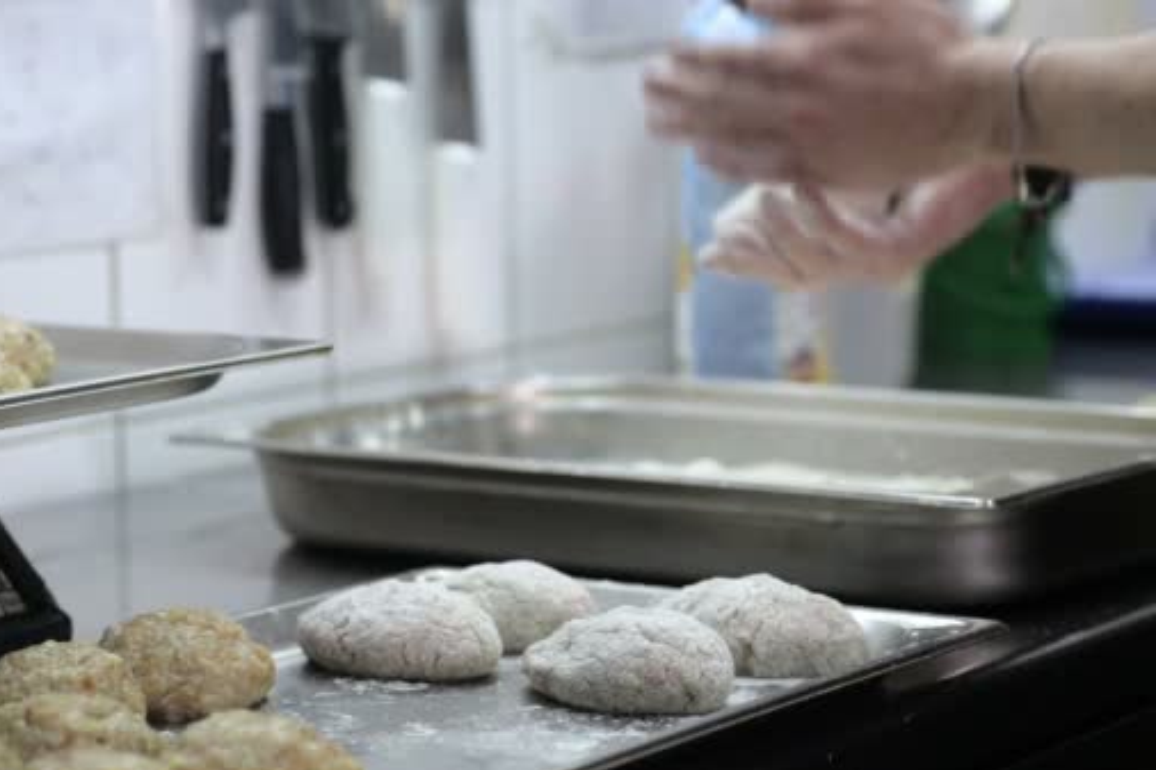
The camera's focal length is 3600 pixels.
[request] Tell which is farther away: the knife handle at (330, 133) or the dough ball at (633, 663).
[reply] I think the knife handle.
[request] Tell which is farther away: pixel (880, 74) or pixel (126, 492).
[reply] I think pixel (126, 492).
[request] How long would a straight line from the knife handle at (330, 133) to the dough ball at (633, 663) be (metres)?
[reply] That's roughly 0.88 m.
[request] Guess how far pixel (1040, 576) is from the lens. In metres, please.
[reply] 1.72 m, roughly.
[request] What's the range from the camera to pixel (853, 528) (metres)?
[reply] I'd say 1.71 m.
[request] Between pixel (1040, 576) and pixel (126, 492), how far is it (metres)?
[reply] Estimated: 0.68 m.
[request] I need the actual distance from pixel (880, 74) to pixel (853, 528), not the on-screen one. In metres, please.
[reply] I'd say 0.25 m.
